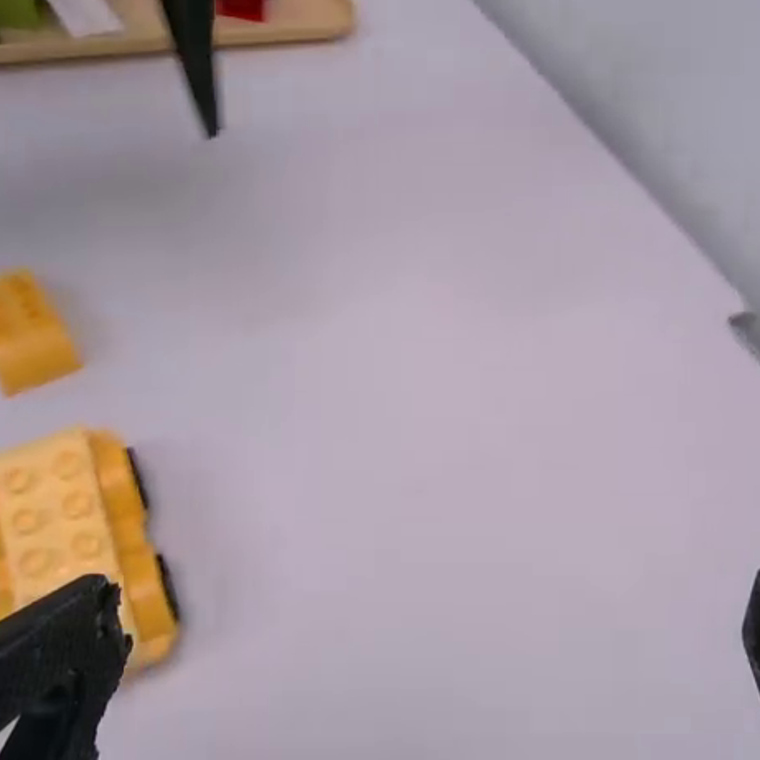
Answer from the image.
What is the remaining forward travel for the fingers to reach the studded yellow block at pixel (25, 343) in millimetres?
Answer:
~188 millimetres
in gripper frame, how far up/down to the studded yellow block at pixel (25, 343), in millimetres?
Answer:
Down by 39 millimetres
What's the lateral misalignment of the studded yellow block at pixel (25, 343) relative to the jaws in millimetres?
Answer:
Left by 179 millimetres
